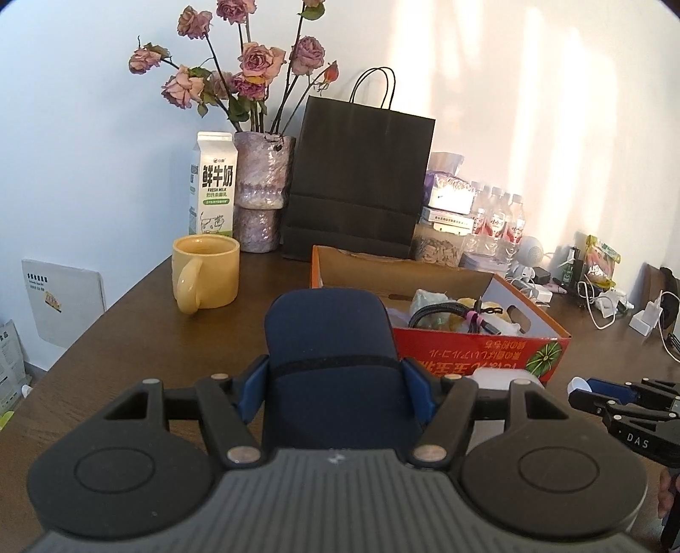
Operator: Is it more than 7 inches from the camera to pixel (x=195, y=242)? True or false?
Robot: true
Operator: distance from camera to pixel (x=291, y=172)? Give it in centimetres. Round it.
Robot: 62 centimetres
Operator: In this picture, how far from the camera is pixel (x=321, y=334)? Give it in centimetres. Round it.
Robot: 14 centimetres
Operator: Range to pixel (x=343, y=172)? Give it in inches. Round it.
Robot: 23 inches
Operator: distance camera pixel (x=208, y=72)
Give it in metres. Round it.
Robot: 0.48 metres
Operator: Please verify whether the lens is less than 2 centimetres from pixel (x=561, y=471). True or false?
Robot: false
